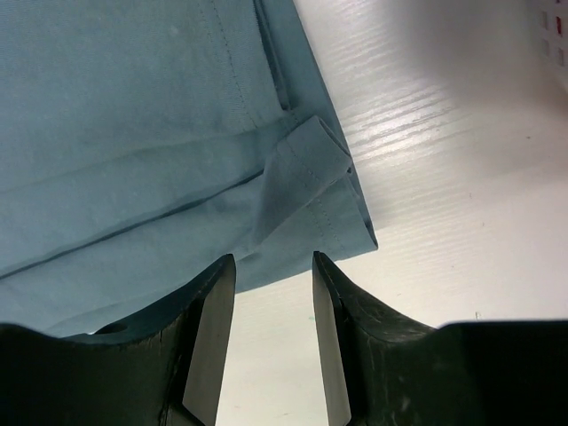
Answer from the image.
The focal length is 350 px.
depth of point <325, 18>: 15 cm
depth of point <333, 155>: 16 cm
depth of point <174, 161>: 18 cm
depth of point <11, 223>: 20 cm
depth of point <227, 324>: 12 cm
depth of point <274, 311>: 24 cm
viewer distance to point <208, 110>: 16 cm
